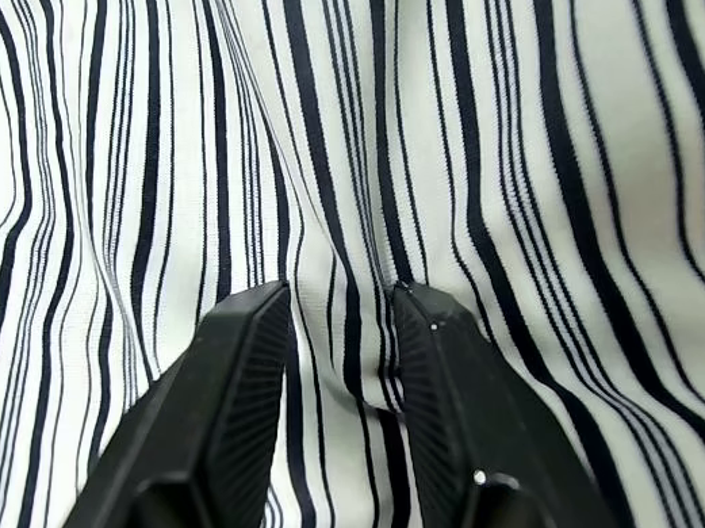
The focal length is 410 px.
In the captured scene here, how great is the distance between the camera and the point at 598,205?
8.0cm

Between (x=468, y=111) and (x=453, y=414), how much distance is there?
0.066 meters

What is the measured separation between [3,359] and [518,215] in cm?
15.9

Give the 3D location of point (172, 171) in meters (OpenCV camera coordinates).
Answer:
(-0.053, -0.027, 0.121)

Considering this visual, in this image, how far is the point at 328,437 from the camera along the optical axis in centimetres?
10.0

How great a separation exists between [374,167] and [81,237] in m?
0.097

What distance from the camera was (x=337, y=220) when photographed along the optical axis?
0.099 meters

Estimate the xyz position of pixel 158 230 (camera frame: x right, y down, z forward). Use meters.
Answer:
(-0.057, -0.010, 0.121)

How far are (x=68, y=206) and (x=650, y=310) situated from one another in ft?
0.535

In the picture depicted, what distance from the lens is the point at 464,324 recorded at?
0.072m

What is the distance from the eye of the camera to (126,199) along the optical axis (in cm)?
12.6

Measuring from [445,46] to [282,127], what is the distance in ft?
0.139

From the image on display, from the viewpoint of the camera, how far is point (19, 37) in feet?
0.460

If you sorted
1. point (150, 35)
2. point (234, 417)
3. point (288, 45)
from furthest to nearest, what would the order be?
point (150, 35) → point (288, 45) → point (234, 417)

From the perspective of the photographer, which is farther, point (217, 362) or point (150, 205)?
point (150, 205)

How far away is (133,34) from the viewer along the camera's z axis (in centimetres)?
12.8

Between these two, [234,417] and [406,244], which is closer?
[234,417]

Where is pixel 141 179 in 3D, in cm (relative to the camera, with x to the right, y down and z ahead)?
(-6.4, -2.6, 12.5)

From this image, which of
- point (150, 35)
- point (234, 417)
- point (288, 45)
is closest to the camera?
point (234, 417)

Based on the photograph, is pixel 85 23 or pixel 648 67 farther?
pixel 85 23

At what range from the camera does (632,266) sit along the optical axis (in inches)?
3.27

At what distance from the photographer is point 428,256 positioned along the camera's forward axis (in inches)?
3.82

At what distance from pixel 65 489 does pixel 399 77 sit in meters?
0.143
